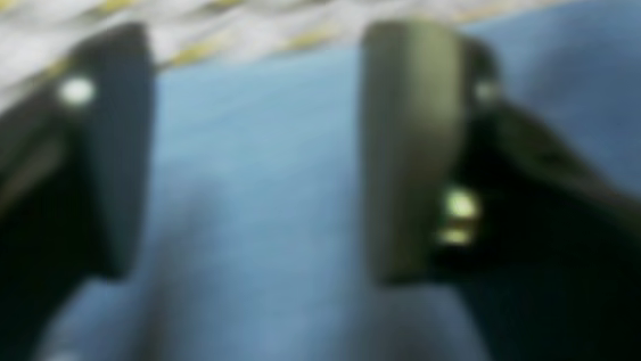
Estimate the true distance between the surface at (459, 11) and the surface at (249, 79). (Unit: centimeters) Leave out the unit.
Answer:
8.4
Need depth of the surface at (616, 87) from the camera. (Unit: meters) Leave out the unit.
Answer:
0.240
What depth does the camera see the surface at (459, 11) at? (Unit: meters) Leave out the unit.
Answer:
0.226
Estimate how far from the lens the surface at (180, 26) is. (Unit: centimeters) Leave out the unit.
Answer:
18.9
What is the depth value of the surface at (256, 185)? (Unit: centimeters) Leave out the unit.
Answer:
19.6
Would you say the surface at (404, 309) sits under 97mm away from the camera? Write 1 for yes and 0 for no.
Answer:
0
